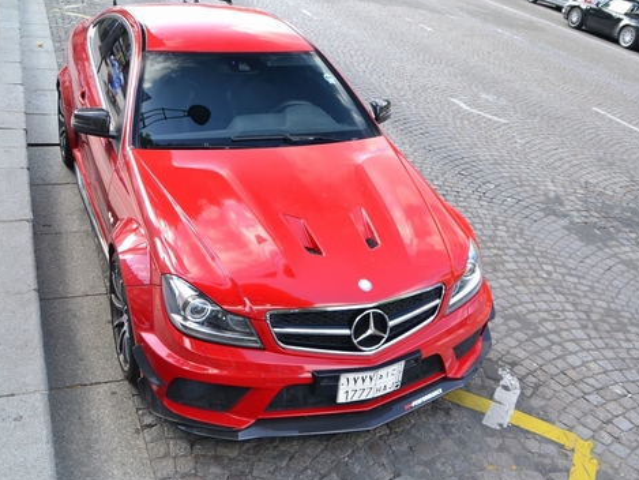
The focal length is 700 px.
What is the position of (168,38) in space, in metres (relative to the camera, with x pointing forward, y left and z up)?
(4.73, 1.01, 1.34)

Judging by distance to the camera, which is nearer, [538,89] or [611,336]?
[611,336]

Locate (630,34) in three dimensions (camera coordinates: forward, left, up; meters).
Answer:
(20.31, -9.26, 6.12)

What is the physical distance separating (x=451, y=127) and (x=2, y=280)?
6.26 metres

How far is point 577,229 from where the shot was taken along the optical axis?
6621mm

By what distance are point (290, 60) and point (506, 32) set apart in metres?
14.6

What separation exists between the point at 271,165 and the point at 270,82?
2.85 feet

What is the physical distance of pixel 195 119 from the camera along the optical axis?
4.33 m

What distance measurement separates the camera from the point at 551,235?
642 cm

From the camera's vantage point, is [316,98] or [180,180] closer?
[180,180]

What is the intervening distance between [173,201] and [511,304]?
8.98ft

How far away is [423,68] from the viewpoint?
12.1 metres

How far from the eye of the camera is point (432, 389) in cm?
359

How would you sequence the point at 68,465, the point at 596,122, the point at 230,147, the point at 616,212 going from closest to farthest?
1. the point at 68,465
2. the point at 230,147
3. the point at 616,212
4. the point at 596,122

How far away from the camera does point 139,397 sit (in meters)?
3.78

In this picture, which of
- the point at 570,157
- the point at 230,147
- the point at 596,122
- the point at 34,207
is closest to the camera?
the point at 230,147

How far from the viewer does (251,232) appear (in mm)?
3508

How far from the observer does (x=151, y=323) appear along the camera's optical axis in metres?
3.36

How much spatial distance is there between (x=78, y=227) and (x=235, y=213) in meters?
2.38

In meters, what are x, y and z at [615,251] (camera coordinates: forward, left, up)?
(6.28, -2.73, -0.11)

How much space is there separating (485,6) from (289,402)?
2232 cm

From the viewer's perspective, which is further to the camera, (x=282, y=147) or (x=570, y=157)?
(x=570, y=157)

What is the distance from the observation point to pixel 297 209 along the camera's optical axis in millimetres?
3716
